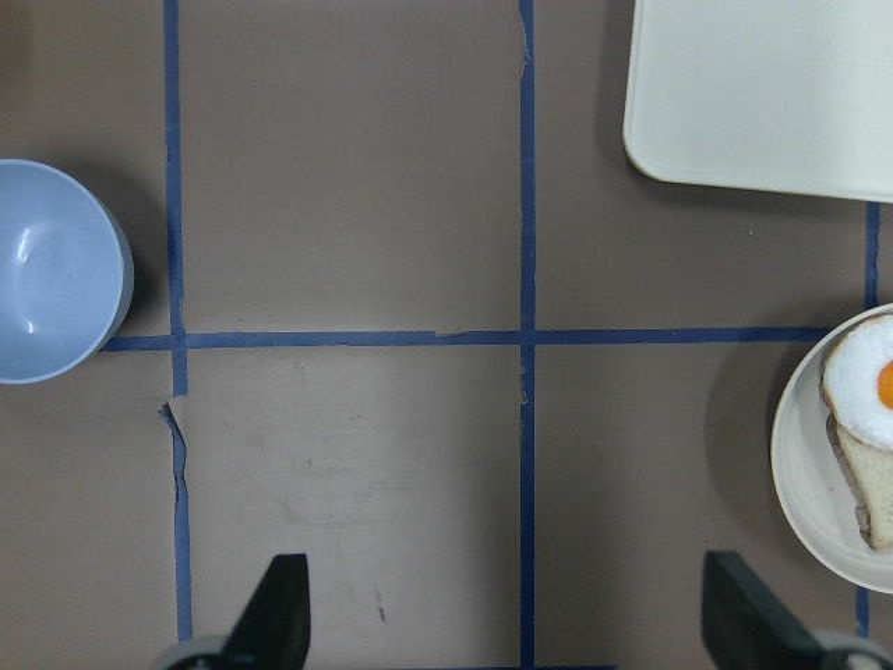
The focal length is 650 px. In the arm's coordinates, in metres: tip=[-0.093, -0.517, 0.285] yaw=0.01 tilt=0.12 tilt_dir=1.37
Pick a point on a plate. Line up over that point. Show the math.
Plate: at (816, 499)
Going straight down, the gripper lands at: (462, 421)
Error right in the image ≈ 0.245 m
Error up in the image ≈ -0.058 m
Image right, in the arm's axes = (cos(yaw), sin(yaw)) = (cos(0.01), sin(0.01)) = (1.000, 0.010)
Image up, in the arm's axes = (-sin(yaw), cos(yaw)) = (-0.010, 1.000)
Move = error right * image right + error up * image up = 0.245 * (1.000, 0.010) + (-0.058) * (-0.010, 1.000) = (0.246, -0.056) m
Goal = tip + move = (-0.093, -0.517) + (0.246, -0.056) = (0.153, -0.573) m
Distance to move = sqrt(0.246^2 + (-0.056)^2) = 0.252 m
Lined up already (within 0.02 m)? 0.252 >= 0.02, so no
